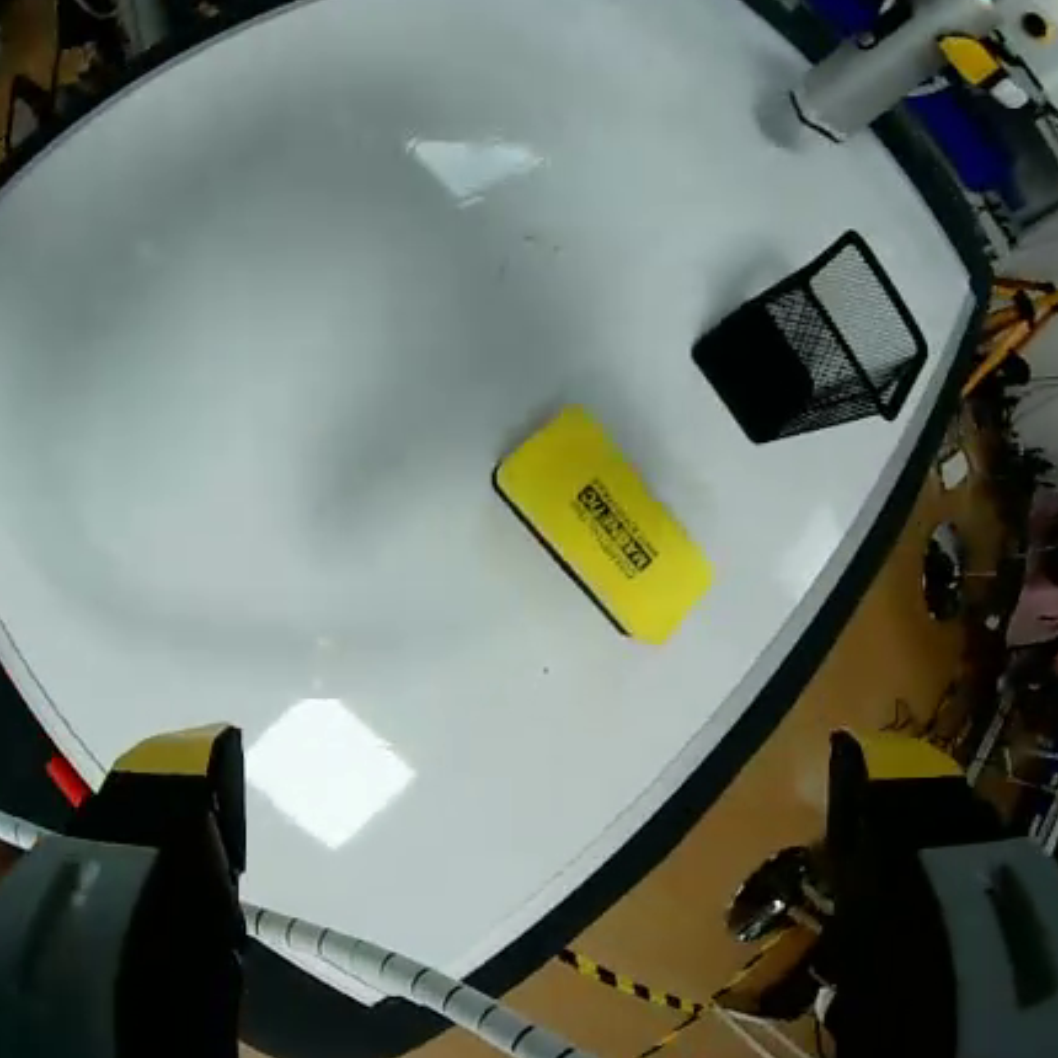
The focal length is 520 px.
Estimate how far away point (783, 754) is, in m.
1.223
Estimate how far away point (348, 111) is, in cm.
22.8
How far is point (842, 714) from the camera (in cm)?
129.6
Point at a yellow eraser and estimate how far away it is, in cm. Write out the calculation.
Location: (576, 490)
Edges: (530, 436), (683, 619)
Apparent span = sqrt((683 - 530)^2 + (619 - 436)^2) = 239 px
Physical span ≈ 11.0 cm
Distance = focal length * physical span / apparent span = 520 * 11.0 / 239 = 23.9 cm
